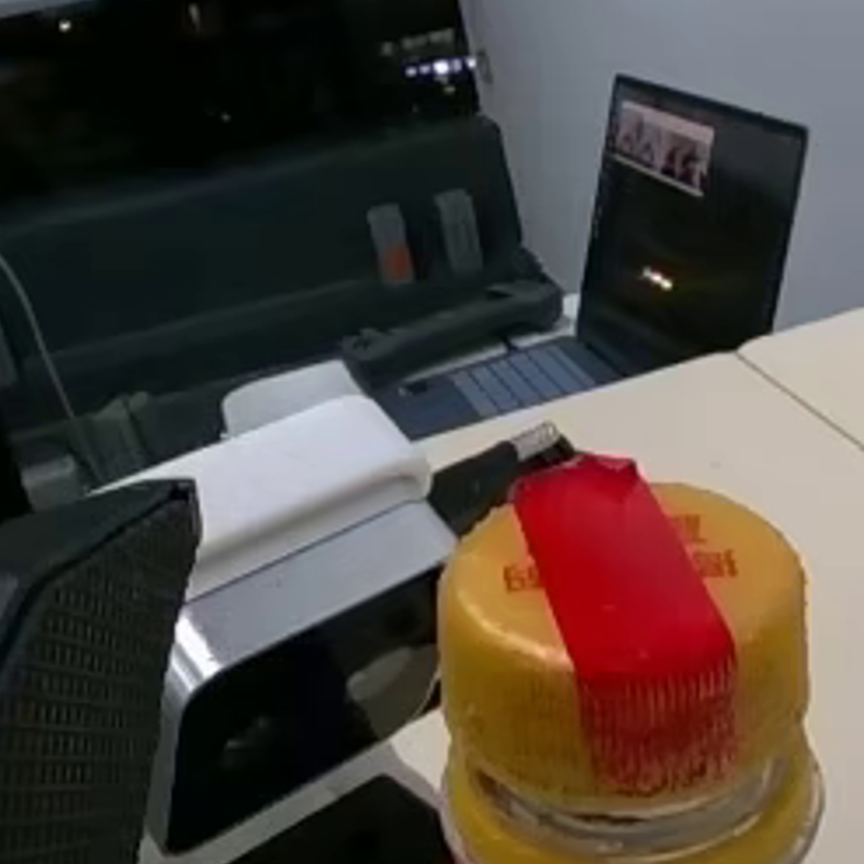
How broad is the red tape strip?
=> 0.010 meters
